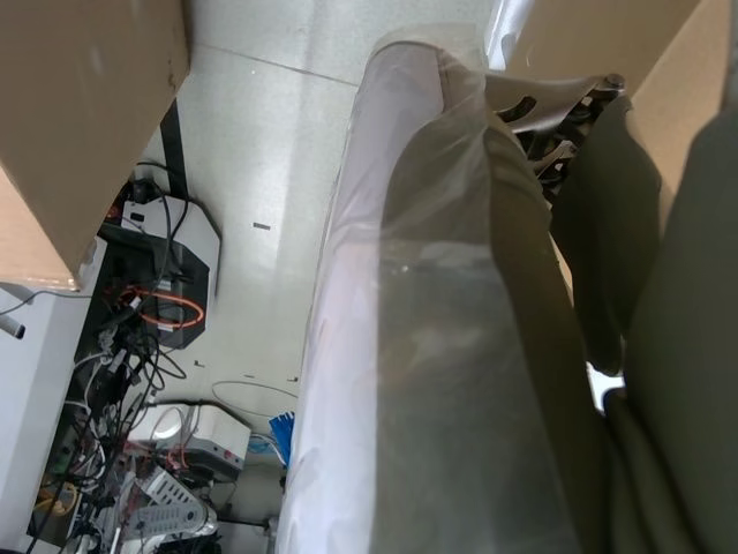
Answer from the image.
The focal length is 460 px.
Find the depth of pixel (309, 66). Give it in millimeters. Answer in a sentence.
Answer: In camera coordinates, pixel (309, 66) has a depth of 690 mm.
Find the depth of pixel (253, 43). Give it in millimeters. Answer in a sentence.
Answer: In camera coordinates, pixel (253, 43) has a depth of 673 mm.
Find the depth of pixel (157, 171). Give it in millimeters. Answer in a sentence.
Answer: In camera coordinates, pixel (157, 171) has a depth of 914 mm.
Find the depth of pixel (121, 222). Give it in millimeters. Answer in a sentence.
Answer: In camera coordinates, pixel (121, 222) has a depth of 846 mm.
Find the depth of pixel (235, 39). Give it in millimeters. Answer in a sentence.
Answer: In camera coordinates, pixel (235, 39) has a depth of 673 mm.
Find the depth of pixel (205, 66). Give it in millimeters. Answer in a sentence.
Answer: In camera coordinates, pixel (205, 66) has a depth of 715 mm.
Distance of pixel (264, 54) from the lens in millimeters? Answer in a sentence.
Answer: The range from the camera to pixel (264, 54) is 685 mm.
